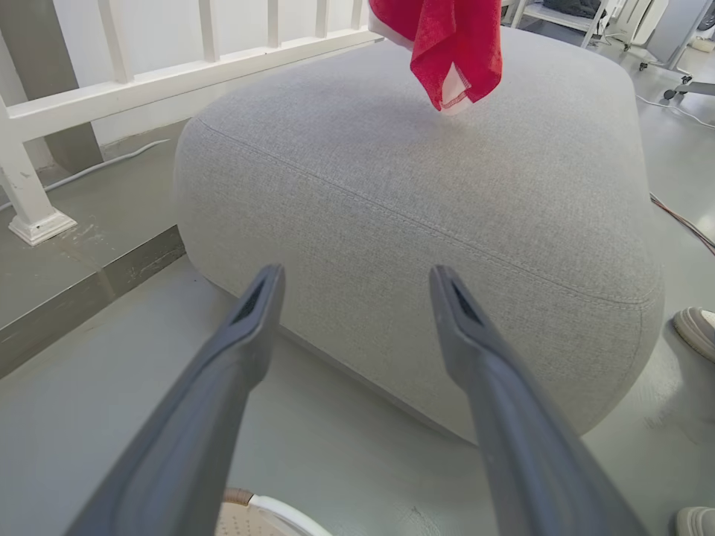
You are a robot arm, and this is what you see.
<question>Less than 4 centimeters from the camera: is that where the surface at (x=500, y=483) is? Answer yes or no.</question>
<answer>no</answer>
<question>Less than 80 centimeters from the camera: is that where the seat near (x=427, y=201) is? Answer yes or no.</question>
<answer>yes</answer>
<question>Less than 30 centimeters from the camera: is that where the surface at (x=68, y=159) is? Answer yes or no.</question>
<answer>no</answer>
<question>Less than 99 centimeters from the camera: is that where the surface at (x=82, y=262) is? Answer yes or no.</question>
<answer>yes</answer>
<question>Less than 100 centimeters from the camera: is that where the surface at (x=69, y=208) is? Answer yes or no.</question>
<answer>yes</answer>
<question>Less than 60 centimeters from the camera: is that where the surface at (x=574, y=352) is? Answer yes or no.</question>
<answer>yes</answer>
